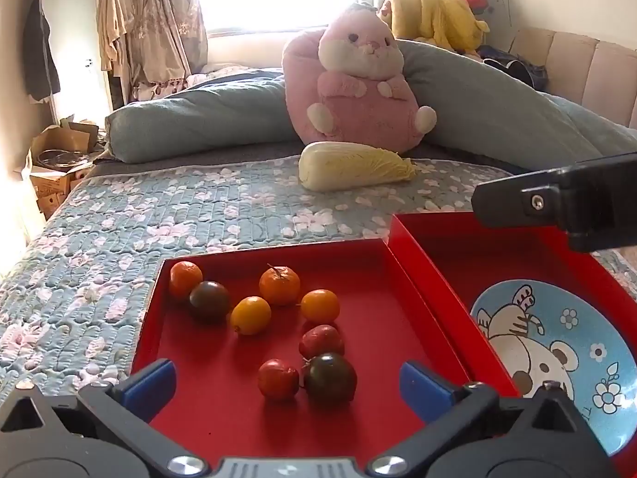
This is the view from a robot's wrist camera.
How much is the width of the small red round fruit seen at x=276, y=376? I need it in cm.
About 3.0 cm

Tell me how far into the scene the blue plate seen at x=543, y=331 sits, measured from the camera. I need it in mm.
About 280 mm

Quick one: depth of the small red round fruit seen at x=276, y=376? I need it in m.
About 0.237 m

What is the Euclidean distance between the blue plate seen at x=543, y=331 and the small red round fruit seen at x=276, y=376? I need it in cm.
About 27.2 cm

